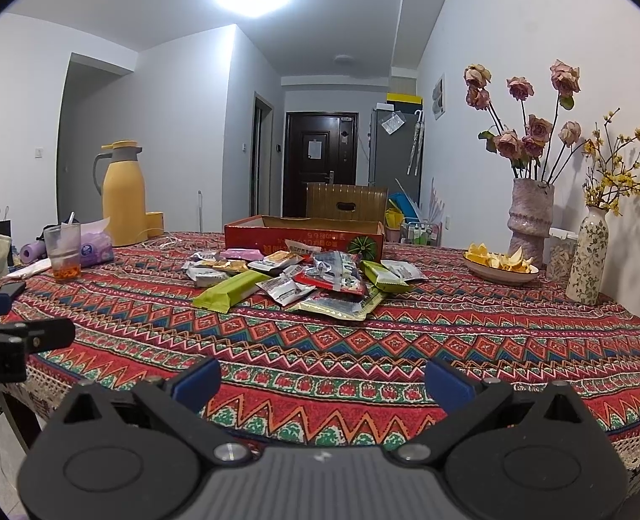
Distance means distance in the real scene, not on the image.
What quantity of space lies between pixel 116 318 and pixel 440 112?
257.1 centimetres

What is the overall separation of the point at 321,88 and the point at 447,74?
3219 millimetres

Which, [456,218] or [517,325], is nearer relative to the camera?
[517,325]

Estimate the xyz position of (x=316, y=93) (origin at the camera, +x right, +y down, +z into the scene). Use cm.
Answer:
(-7.5, -277.1, 467.5)

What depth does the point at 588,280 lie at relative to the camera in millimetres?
430

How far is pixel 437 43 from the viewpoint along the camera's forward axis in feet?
7.005

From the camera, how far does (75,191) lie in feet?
10.618

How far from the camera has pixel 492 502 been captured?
33 mm

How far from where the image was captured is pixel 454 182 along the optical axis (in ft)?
6.258

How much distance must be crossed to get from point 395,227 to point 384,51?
2419 mm

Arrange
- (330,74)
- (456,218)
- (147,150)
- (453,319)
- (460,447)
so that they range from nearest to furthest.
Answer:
(460,447)
(453,319)
(456,218)
(147,150)
(330,74)

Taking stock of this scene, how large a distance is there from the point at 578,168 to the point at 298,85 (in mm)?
4825

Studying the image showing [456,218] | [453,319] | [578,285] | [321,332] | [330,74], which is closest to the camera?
[321,332]

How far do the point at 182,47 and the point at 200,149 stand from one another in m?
1.339

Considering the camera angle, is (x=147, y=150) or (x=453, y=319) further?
(x=147, y=150)

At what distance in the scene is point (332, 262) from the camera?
17.62 inches

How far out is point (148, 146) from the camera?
2.971 meters

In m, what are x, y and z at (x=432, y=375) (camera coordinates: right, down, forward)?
(0.048, 0.048, 0.121)

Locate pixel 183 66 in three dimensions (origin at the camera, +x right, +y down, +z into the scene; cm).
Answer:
(-149.2, -215.7, 271.7)

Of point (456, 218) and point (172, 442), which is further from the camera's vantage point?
point (456, 218)

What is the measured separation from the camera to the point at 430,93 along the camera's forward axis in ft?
8.455

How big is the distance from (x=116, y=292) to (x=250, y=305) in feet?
0.780

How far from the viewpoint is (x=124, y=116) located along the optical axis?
2.922m
